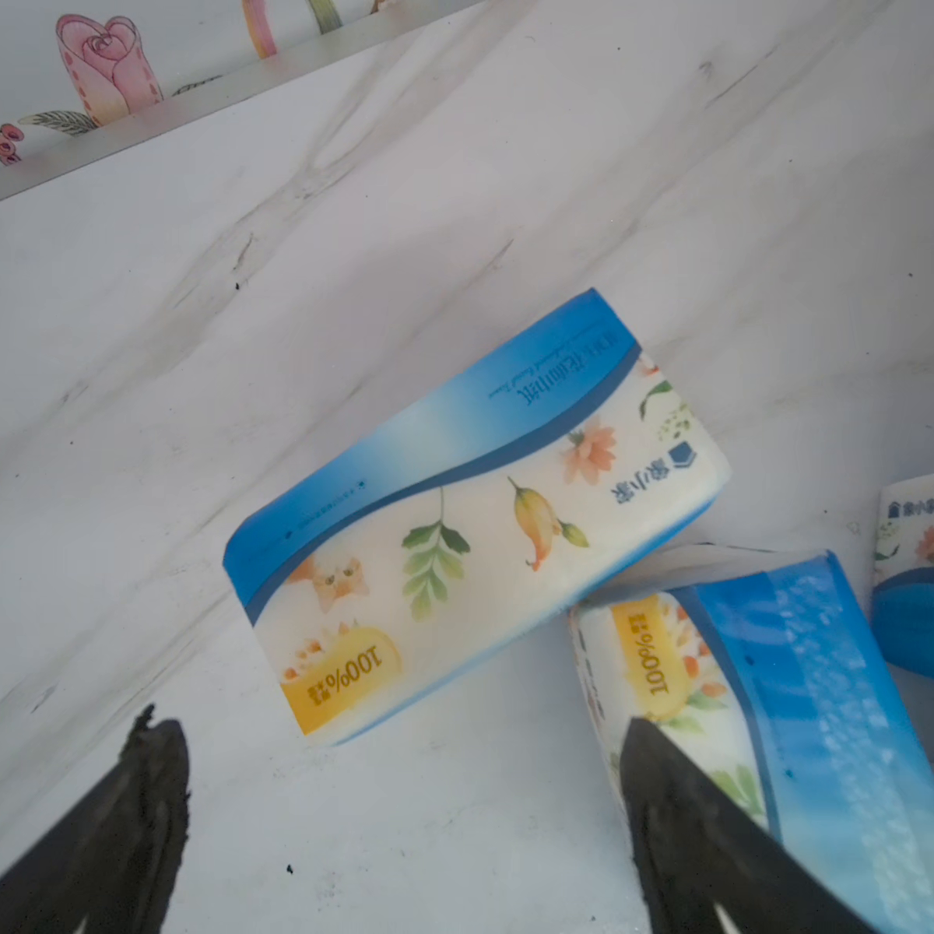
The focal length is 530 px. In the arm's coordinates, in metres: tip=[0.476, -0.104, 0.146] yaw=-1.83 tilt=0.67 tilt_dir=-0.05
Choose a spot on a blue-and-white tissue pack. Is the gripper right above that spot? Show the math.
Blue-and-white tissue pack: at (727, 647)
Going straight down, the gripper lands at: (434, 691)
Gap right in the picture: about 0.072 m
Gap up in the picture: about 0.012 m
Picture right, in the arm's axes = (cos(yaw), sin(yaw)) = (cos(-1.83), sin(-1.83)) = (-0.256, -0.967)
Picture up, in the arm's axes = (-sin(yaw), cos(yaw)) = (0.967, -0.256)
Move = gap right * picture right + gap up * picture up = 0.072 * (-0.256, -0.967) + 0.012 * (0.967, -0.256) = (-0.007, -0.073) m
Target = tip + move = (0.476, -0.104) + (-0.007, -0.073) = (0.469, -0.177) m
Distance to move = sqrt((-0.007)^2 + (-0.073)^2) = 0.073 m
Lined up (within 0.02 m)? 0.073 >= 0.02, so no
